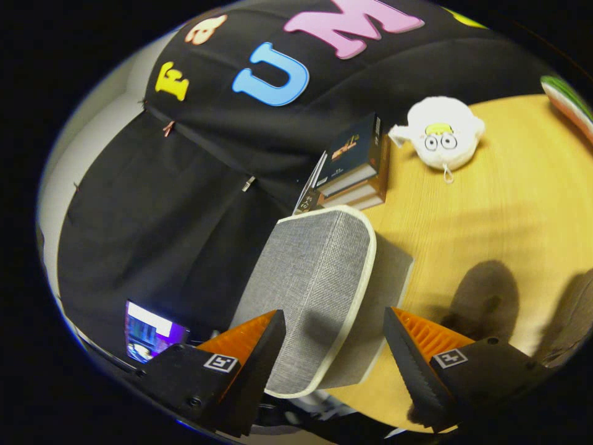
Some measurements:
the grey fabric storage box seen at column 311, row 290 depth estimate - 19 cm
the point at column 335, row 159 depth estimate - 48 cm
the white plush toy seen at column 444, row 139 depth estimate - 25 cm
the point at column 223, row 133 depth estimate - 95 cm
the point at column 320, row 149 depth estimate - 86 cm
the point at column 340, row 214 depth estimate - 22 cm
